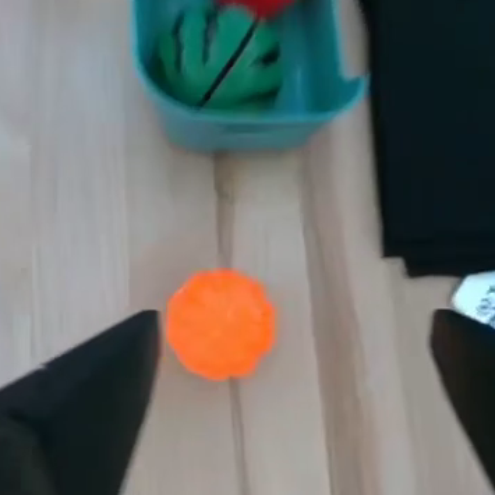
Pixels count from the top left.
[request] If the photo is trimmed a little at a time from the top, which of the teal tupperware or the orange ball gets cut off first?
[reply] the teal tupperware
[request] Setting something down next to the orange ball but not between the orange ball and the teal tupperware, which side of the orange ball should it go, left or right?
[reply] left
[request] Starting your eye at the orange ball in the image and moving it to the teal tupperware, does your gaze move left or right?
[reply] right
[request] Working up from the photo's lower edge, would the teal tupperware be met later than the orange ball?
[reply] yes
